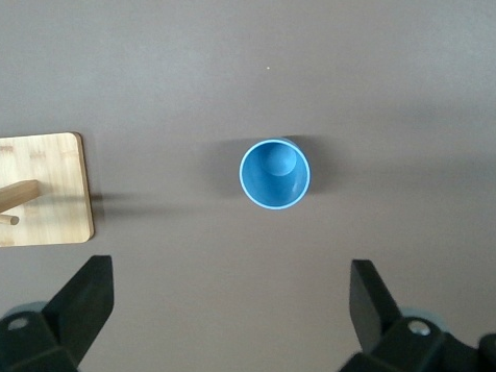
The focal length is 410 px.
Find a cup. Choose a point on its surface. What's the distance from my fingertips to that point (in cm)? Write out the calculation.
Where the fingertips would meet: at (232, 282), depth ≈ 16.4 cm
Cup: at (273, 166), depth ≈ 55.4 cm
Forward = object depth − fingertip depth = 55.4 − 16.4 = 39.0 cm
Right of the fingertips ≈ 3.2 cm
Down from the fingertips ≈ -1.2 cm
Straight-line distance = √(forward² + right² + down²) = √(39.0² + 3.2² + (-1.2)²) = 39.1 cm
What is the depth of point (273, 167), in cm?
55.4
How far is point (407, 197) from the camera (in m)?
0.545
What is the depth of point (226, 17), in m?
0.539
